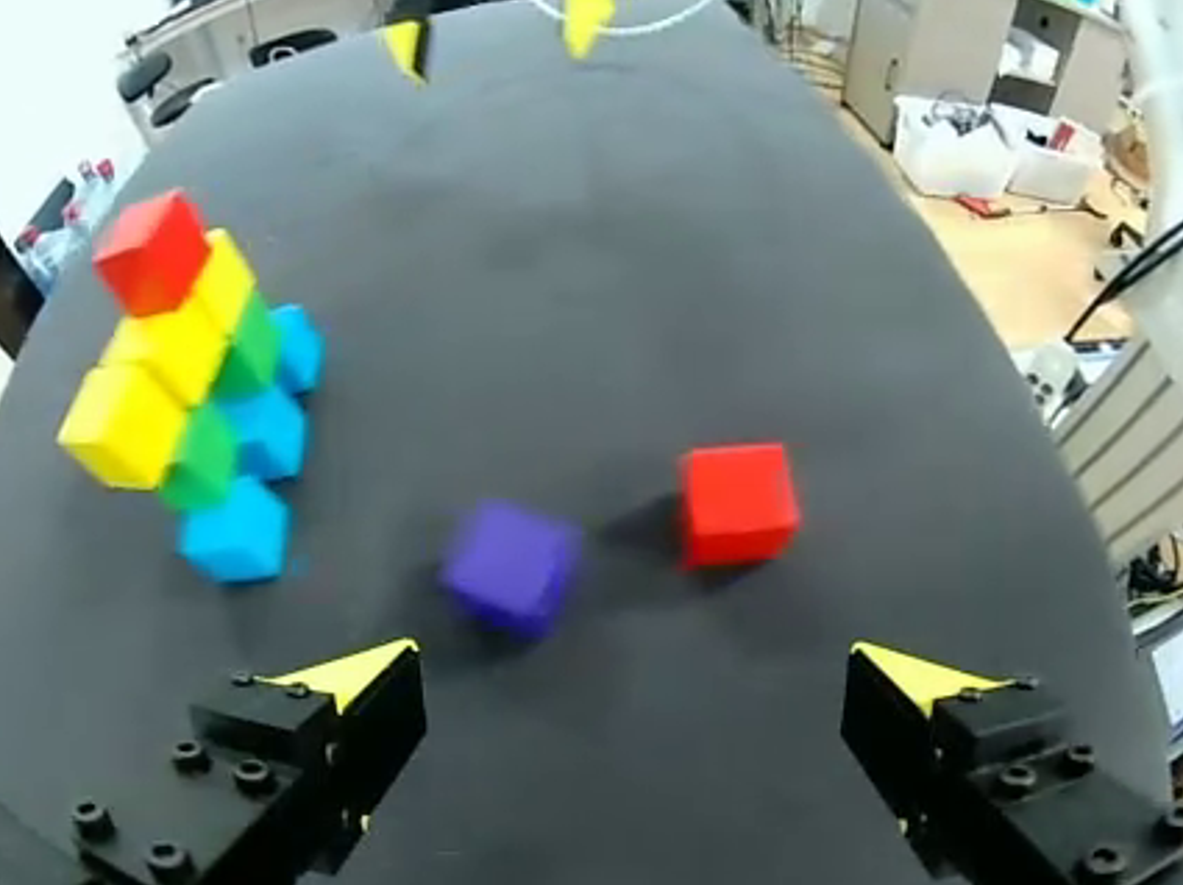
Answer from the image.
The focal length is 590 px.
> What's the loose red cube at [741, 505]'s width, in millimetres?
It measures about 36 millimetres.
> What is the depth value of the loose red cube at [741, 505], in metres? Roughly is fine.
Depth: 0.18 metres.
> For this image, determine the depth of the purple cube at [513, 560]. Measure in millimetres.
Its depth is about 166 millimetres.
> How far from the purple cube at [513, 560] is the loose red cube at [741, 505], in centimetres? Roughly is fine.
They're about 7 centimetres apart.
